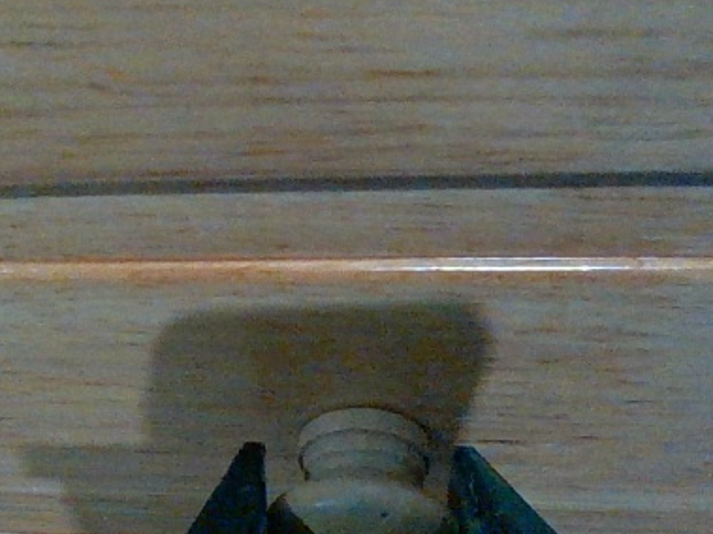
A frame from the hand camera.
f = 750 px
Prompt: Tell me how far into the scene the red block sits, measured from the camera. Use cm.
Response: Not in view.

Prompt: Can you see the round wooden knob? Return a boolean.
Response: True

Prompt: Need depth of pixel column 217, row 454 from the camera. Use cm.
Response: 10.5

